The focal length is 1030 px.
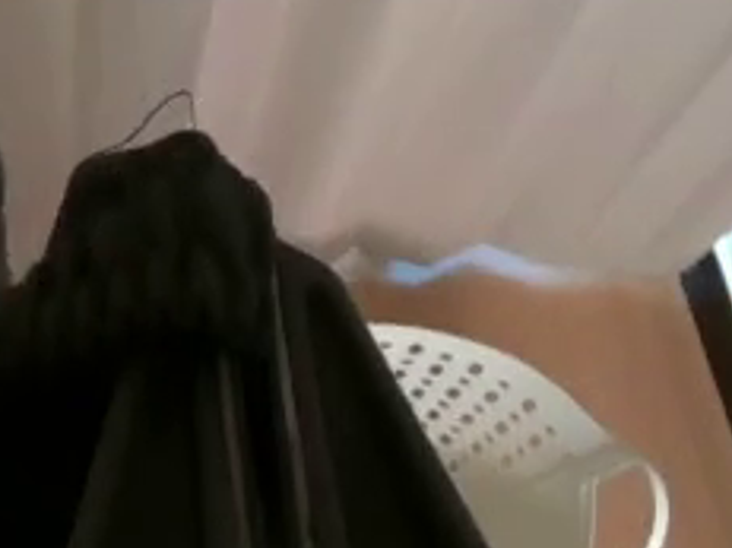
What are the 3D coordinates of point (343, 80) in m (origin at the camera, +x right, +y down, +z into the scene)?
(-0.027, -0.191, 1.049)

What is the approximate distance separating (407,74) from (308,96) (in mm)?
99

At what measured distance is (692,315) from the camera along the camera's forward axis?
1.679 metres

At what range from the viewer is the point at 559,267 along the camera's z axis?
5.287 feet

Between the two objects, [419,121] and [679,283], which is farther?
[679,283]

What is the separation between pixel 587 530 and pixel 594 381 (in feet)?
1.560

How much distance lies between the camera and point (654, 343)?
164.6cm

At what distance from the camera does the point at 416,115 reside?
3.769ft

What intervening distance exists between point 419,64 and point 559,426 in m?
0.423

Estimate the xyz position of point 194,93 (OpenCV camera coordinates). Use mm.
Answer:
(-165, -173, 983)

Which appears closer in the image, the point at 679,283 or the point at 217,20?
the point at 217,20

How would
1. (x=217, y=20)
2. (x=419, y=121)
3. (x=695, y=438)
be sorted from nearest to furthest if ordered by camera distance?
(x=217, y=20) < (x=419, y=121) < (x=695, y=438)

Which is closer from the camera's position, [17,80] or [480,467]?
[17,80]

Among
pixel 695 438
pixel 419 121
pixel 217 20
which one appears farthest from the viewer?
pixel 695 438

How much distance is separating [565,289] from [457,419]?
435mm

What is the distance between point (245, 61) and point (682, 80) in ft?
1.595

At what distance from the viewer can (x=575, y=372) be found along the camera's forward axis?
5.206ft

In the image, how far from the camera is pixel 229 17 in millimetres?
905

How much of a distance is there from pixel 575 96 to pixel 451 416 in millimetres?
396

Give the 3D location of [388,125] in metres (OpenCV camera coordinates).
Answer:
(0.018, -0.161, 1.151)

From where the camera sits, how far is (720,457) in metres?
1.581

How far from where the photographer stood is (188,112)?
39.78 inches

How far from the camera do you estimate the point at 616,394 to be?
1587mm
